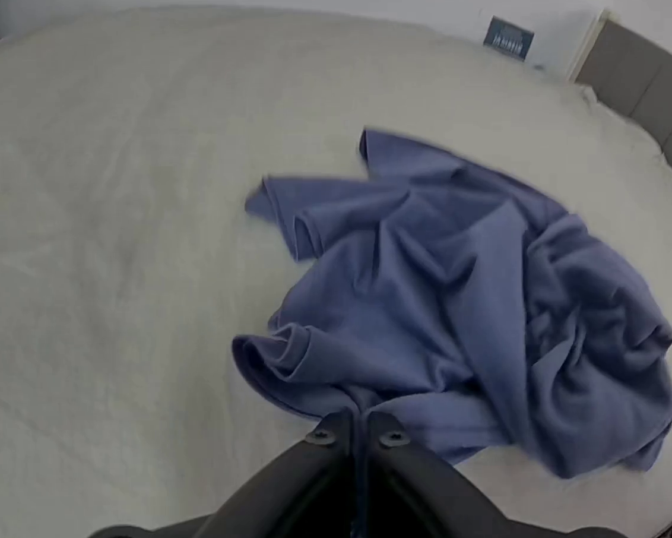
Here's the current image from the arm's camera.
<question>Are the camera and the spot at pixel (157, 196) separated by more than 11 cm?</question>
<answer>Yes</answer>
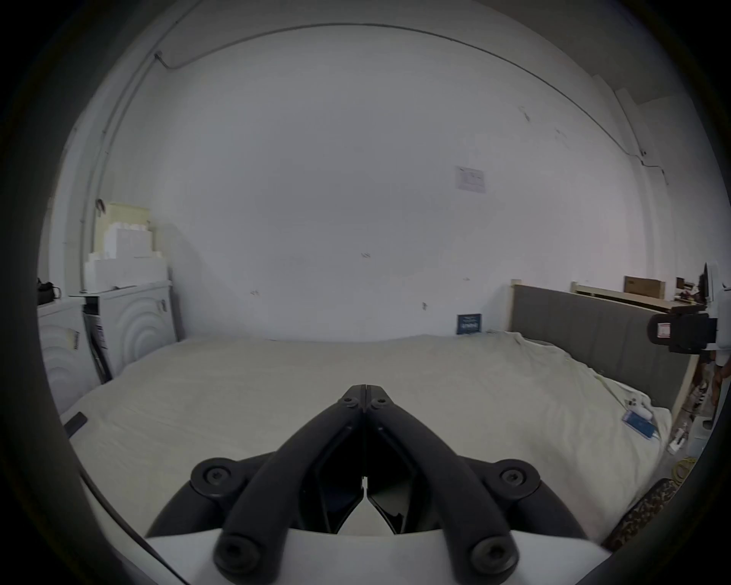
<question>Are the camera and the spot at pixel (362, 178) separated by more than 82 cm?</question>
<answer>Yes</answer>
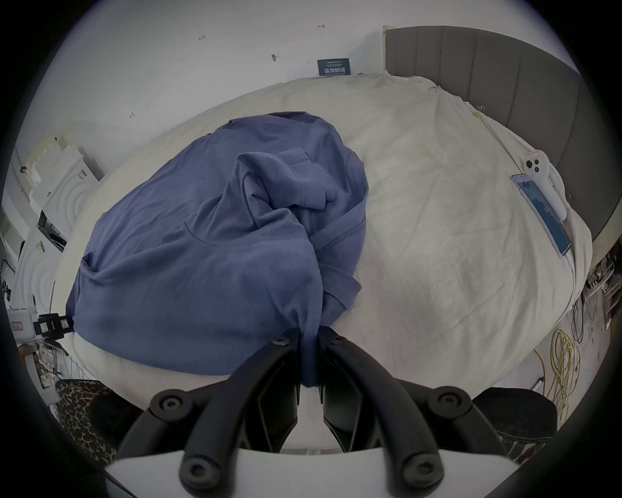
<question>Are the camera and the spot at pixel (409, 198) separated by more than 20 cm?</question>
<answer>No</answer>
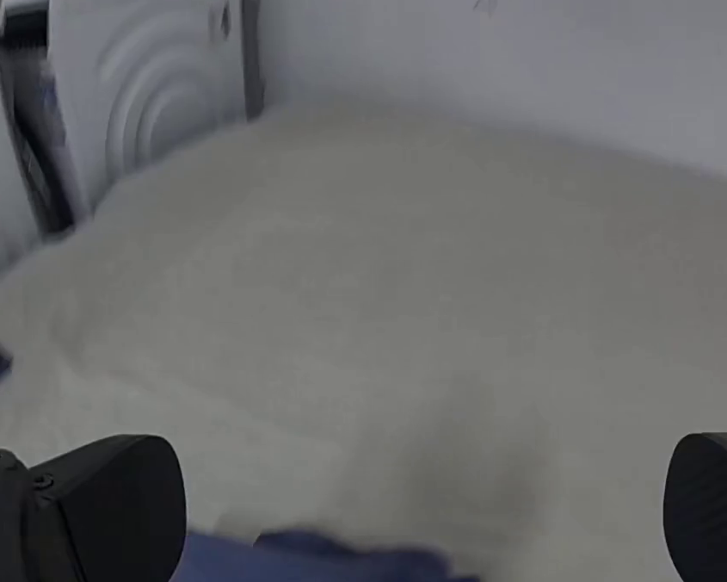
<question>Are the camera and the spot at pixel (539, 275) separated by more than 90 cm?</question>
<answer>No</answer>
